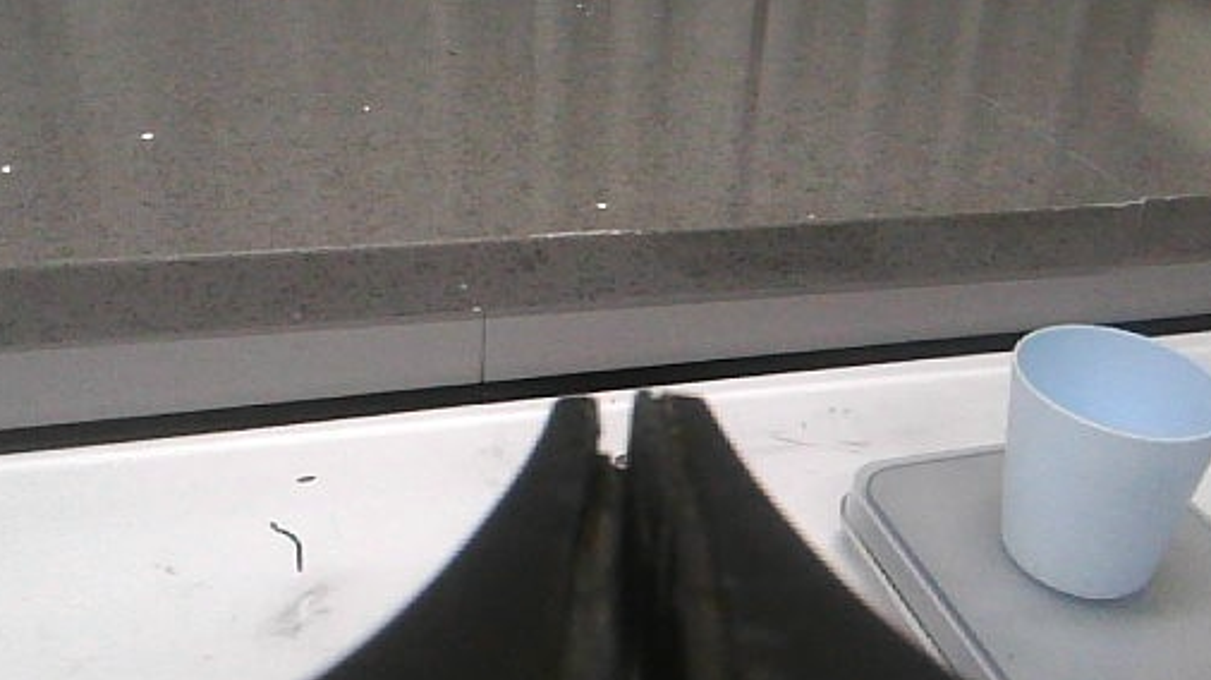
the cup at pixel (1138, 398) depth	452 mm
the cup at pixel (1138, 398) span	101 mm
